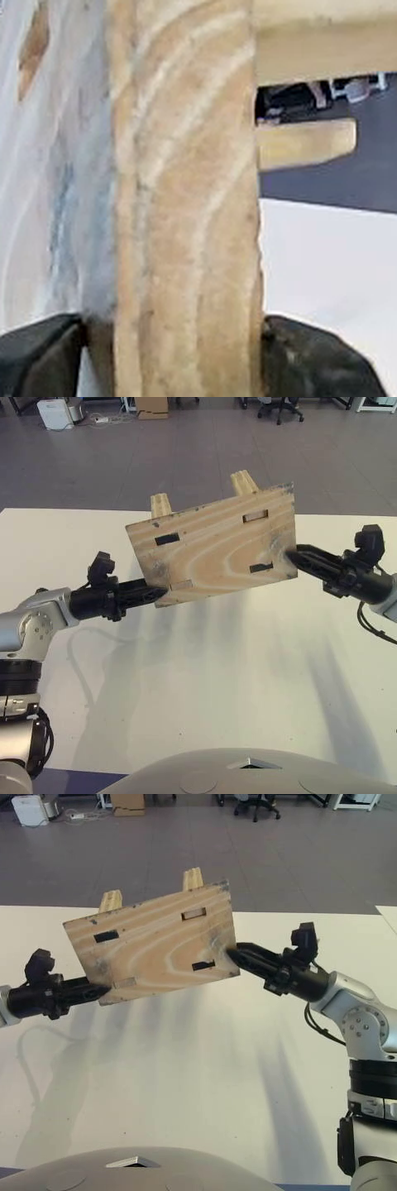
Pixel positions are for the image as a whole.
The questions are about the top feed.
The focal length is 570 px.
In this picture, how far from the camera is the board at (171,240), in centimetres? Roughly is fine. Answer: Approximately 9 centimetres.
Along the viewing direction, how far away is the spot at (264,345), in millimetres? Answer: Approximately 86 millimetres.
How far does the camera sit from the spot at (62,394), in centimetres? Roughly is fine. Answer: Approximately 8 centimetres.
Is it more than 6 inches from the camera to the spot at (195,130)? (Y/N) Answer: N.
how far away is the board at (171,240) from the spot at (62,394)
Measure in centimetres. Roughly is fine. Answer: Approximately 3 centimetres.
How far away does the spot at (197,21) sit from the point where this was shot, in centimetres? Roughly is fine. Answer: Approximately 9 centimetres.
